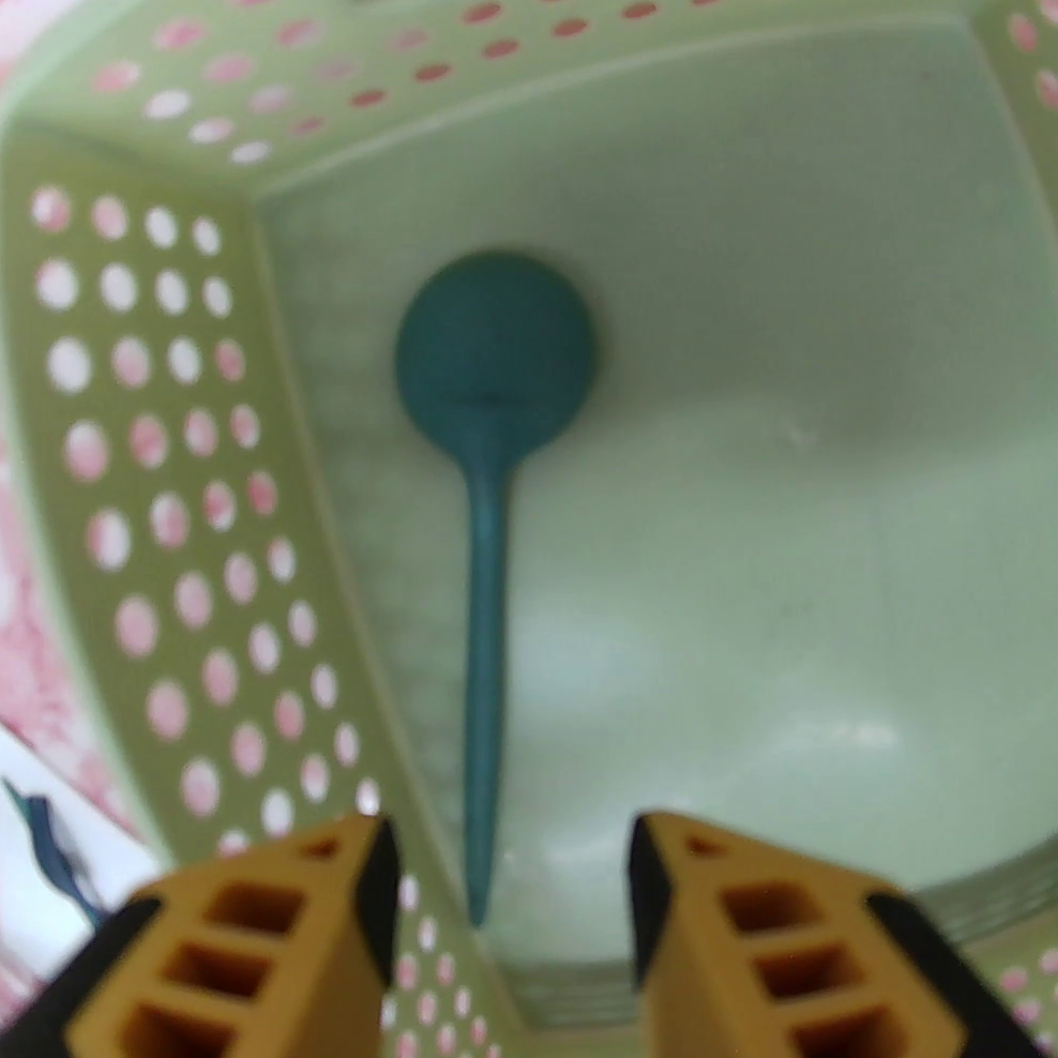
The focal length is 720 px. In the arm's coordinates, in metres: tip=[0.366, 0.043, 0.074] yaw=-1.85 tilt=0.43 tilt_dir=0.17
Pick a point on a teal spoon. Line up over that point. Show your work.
Teal spoon: pixel (492, 411)
Where the gripper would land: (584, 685)
Gap right in the image ≈ -0.015 m
Gap up in the image ≈ 0.061 m
Image right, in the arm's axes = (cos(yaw), sin(yaw)) = (cos(-1.85), sin(-1.85)) = (-0.276, -0.961)
Image up, in the arm's axes = (-sin(yaw), cos(yaw)) = (0.961, -0.276)
Move = gap right × image right + gap up × image up = -0.015 × (-0.276, -0.961) + 0.061 × (0.961, -0.276) = (0.063, -0.002) m
New position = tip + move = (0.366, 0.043) + (0.063, -0.002) = (0.429, 0.041) m
Distance to move = √(0.063² + (-0.002)²) = 0.063 m
Lined up before the move (within 0.02 m)? 0.063 ≥ 0.02, so no
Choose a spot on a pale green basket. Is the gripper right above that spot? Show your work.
Pale green basket: pixel (192, 583)
Where the gripper would land: (584, 685)
Gap right in the image ≈ -0.065 m
Gap up in the image ≈ 0.031 m
Image right, in the arm's axes = (cos(yaw), sin(yaw)) = (cos(-1.85), sin(-1.85)) = (-0.276, -0.961)
Image up, in the arm's axes = (-sin(yaw), cos(yaw)) = (0.961, -0.276)
Move = gap right × image right + gap up × image up = -0.065 × (-0.276, -0.961) + 0.031 × (0.961, -0.276) = (0.048, 0.054) m
New position = tip + move = (0.366, 0.043) + (0.048, 0.054) = (0.414, 0.097) m
Distance to move = √(0.048² + 0.054²) = 0.072 m
Lined up (within 0.02 m)? 0.072 ≥ 0.02, so no
